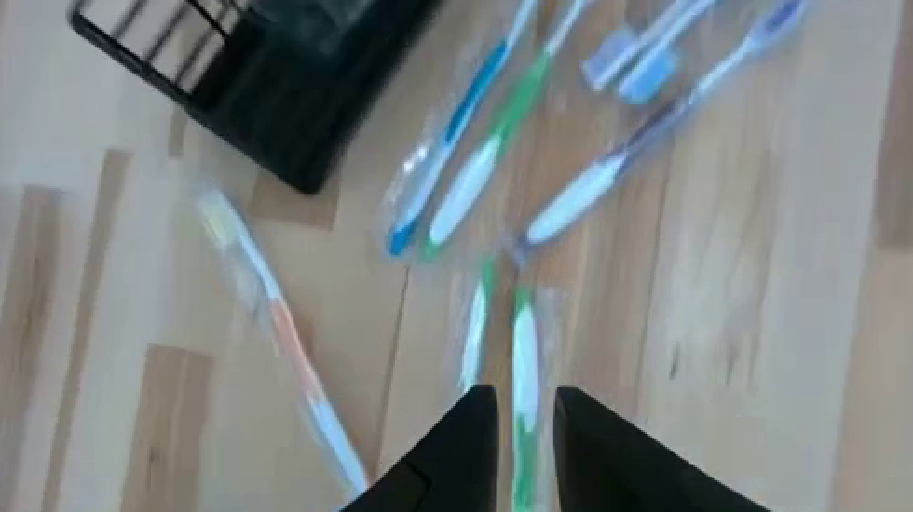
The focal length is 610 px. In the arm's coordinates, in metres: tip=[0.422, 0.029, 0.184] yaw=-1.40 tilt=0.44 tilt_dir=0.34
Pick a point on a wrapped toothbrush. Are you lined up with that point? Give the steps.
Wrapped toothbrush: at (524, 399)
Spot straight below the gripper: (522, 374)
Error right in the image ≈ 0.001 m
Error up in the image ≈ -0.012 m
Image right, in the arm's axes = (cos(yaw), sin(yaw)) = (cos(-1.40), sin(-1.40)) = (0.170, -0.985)
Image up, in the arm's axes = (-sin(yaw), cos(yaw)) = (0.985, 0.170)
Move = error right * image right + error up * image up = 0.001 * (0.170, -0.985) + (-0.012) * (0.985, 0.170) = (-0.012, -0.003) m
Target = tip + move = (0.422, 0.029) + (-0.012, -0.003) = (0.410, 0.026) m
Distance to move = sqrt((-0.012)^2 + (-0.003)^2) = 0.012 m
Lined up (within 0.02 m)? 0.012 < 0.02, so yes
